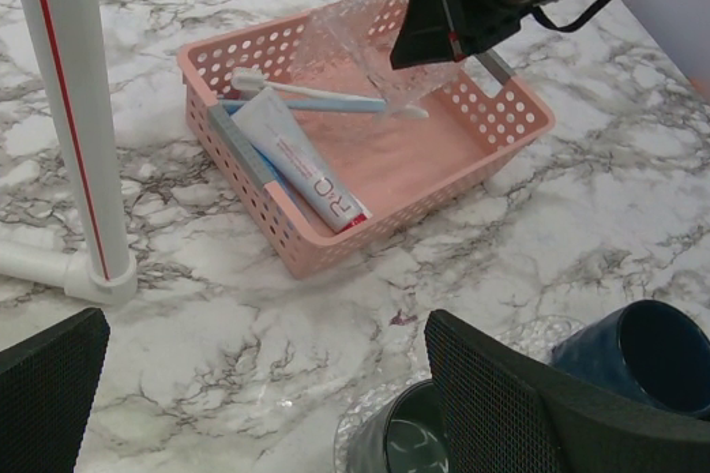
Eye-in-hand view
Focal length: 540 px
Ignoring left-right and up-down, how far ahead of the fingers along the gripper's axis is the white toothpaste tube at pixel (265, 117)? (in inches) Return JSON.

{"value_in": 12.8}

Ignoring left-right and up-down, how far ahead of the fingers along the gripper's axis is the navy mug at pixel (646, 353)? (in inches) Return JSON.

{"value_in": 5.5}

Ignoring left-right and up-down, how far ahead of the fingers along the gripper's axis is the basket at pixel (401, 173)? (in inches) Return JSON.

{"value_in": 12.5}

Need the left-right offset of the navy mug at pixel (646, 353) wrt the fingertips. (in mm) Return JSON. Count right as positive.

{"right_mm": 309}

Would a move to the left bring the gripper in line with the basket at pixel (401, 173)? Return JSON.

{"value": false}

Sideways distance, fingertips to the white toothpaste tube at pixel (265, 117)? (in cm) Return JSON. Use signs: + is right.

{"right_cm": -1.5}

